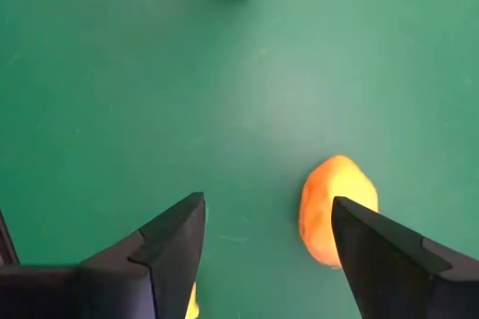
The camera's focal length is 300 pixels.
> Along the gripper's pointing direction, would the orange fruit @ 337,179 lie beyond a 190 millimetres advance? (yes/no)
no
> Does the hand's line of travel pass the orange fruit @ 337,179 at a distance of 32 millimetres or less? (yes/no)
no
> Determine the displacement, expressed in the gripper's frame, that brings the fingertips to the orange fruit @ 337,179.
51 millimetres to the right, 29 millimetres down and 82 millimetres forward
